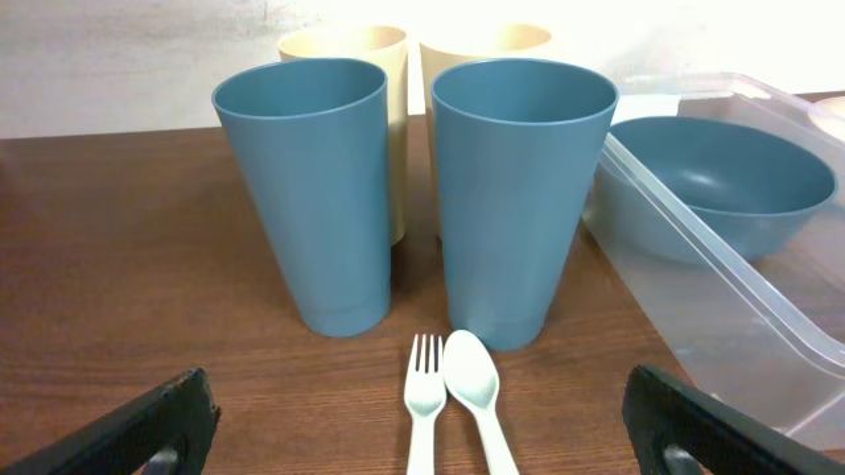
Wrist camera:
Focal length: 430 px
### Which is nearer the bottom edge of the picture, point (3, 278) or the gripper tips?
The gripper tips

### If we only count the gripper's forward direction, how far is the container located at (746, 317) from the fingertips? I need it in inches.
Approx. 3.8 inches

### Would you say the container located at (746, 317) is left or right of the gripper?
Right

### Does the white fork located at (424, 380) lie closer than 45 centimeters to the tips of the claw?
Yes

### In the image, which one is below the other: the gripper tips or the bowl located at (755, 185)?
The gripper tips

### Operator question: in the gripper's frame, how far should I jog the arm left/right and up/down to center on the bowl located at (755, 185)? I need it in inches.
11.6 inches right, then 2.0 inches down

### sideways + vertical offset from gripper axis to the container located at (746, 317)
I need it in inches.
6.2 inches right, then 2.1 inches down

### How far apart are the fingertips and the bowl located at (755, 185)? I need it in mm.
Approx. 414 millimeters

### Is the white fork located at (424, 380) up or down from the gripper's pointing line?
Down

